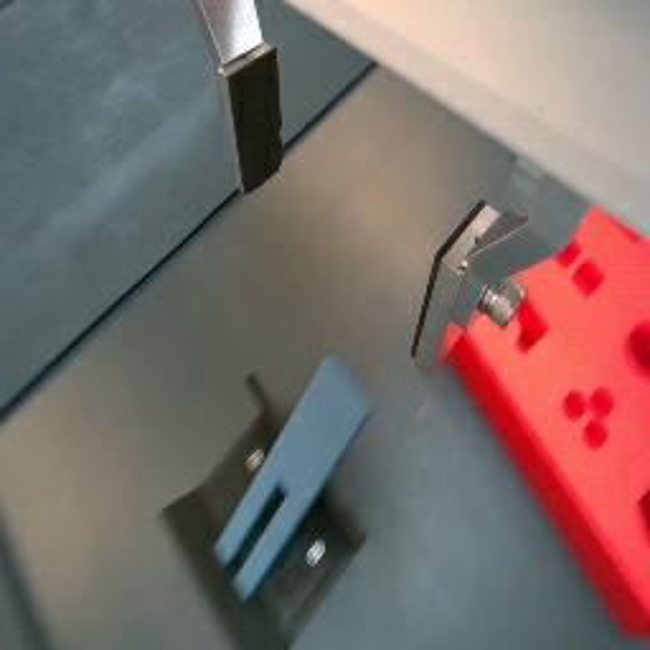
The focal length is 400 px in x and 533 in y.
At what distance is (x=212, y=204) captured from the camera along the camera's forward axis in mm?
426

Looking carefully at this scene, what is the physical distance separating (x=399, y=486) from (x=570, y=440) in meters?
0.132

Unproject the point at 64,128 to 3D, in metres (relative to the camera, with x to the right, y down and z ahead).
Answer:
(-0.233, -0.136, 0.362)

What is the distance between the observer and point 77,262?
379 millimetres

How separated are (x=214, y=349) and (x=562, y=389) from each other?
0.987 feet

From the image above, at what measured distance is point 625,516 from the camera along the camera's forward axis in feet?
0.902

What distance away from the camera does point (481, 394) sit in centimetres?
34.3

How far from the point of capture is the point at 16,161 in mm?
350

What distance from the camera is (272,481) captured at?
28.4 centimetres

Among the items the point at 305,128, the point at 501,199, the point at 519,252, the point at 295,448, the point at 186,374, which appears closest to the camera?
the point at 519,252

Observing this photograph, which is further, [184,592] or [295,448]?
[184,592]

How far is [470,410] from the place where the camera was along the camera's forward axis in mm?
354

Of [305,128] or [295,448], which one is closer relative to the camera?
[295,448]

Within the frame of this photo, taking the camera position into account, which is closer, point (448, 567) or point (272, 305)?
point (448, 567)

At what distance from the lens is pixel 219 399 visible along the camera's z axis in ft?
1.207

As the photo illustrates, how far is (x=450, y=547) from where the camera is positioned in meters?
0.320

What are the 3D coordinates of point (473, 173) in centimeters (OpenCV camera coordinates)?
(17.2, -12.5, 43.4)

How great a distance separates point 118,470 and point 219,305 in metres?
0.146

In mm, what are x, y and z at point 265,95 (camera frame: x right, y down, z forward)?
(-17, -55, 126)

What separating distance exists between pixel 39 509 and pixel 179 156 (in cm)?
27.8

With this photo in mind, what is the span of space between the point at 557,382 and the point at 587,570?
0.111 meters

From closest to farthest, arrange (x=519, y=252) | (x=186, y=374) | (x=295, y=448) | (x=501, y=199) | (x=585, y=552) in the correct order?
(x=519, y=252)
(x=295, y=448)
(x=585, y=552)
(x=186, y=374)
(x=501, y=199)

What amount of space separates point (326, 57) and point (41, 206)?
0.322 metres
